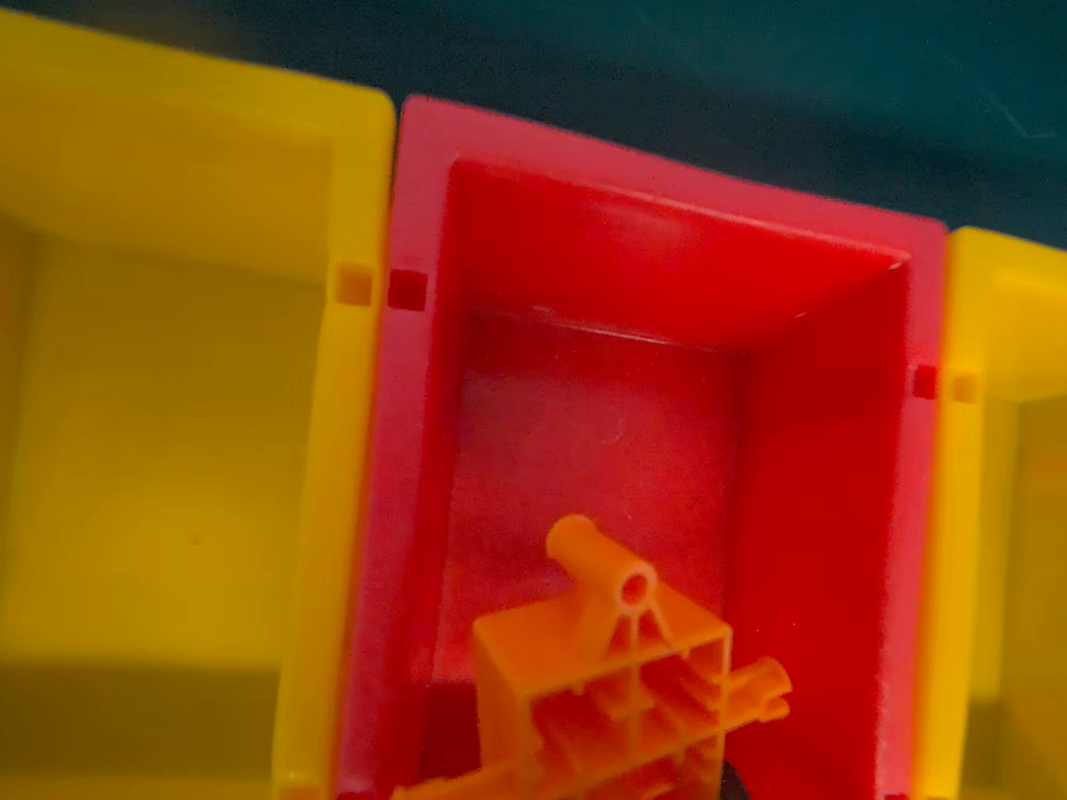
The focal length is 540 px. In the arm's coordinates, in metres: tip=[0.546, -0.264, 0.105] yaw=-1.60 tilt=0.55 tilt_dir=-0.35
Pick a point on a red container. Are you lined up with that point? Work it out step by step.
Red container: pixel (658, 340)
Where the gripper would land: (535, 652)
Error right in the picture ≈ 0.041 m
Error up in the picture ≈ 0.098 m
Picture right, in the arm's axes = (cos(yaw), sin(yaw)) = (cos(-1.60), sin(-1.60)) = (-0.029, -1.000)
Picture up, in the arm's axes = (-sin(yaw), cos(yaw)) = (1.000, -0.029)
Move = error right * picture right + error up * picture up = 0.041 * (-0.029, -1.000) + 0.098 * (1.000, -0.029) = (0.097, -0.044) m
Target = tip + move = (0.546, -0.264) + (0.097, -0.044) = (0.643, -0.308) m
Distance to move = sqrt(0.097^2 + (-0.044)^2) = 0.107 m
Lined up (within 0.02 m)? 0.107 >= 0.02, so no
